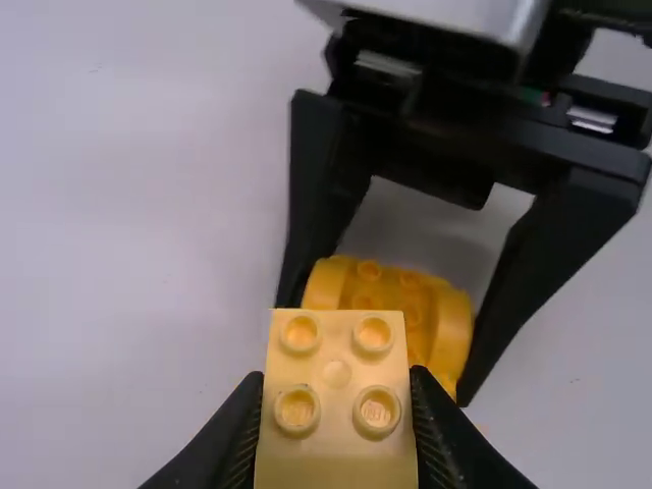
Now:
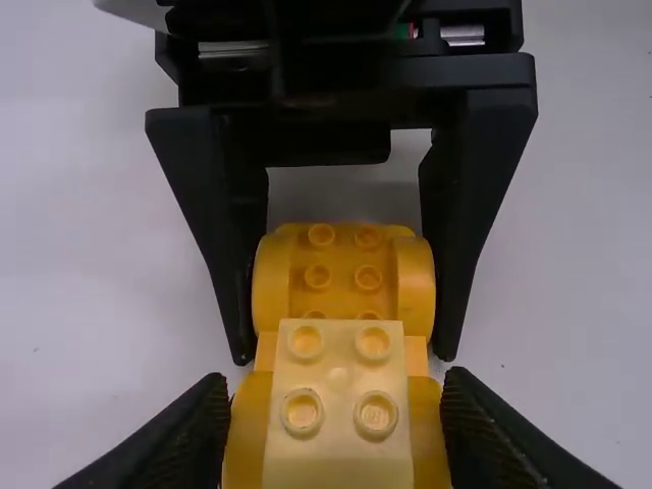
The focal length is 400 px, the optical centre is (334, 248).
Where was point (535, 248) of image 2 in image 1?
[602, 287]
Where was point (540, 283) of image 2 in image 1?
[603, 318]
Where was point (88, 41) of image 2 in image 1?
[219, 23]
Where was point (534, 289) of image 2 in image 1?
[597, 322]
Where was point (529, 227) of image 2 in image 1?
[598, 268]
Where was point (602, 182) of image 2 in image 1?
out of view
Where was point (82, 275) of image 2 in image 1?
[202, 224]
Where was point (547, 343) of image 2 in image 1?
[604, 371]
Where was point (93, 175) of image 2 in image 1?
[217, 141]
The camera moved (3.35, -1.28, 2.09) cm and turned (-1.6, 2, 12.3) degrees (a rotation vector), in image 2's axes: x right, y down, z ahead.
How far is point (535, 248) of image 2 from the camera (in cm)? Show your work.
In image 1: (602, 287)
Lens distortion: small
Corrected for the turn = (602, 287) rotated by (1.6, -2, -12.3) degrees = (583, 220)
Disparity in x = 583 - 535 = 48 px
Pixels from centre = 583 - 334 = 249 px
Depth = (focal length * move right - pixels from centre * move ahead) / disparity = (400 * 3.35 - 249 * 2.09) / 48 = (1340 - 520.41) / 48 = 819.59 / 48 = 17.1 cm
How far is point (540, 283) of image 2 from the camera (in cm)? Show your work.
In image 1: (603, 318)
Lens distortion: small
Corrected for the turn = (603, 318) rotated by (1.6, -2, -12.3) degrees = (590, 249)
Disparity in x = 590 - 540 = 50 px
Pixels from centre = 590 - 334 = 256 px
Depth = (focal length * move right - pixels from centre * move ahead) / disparity = (400 * 3.35 - 256 * 2.09) / 50 = (1340 - 535.04) / 50 = 804.96 / 50 = 16.1 cm
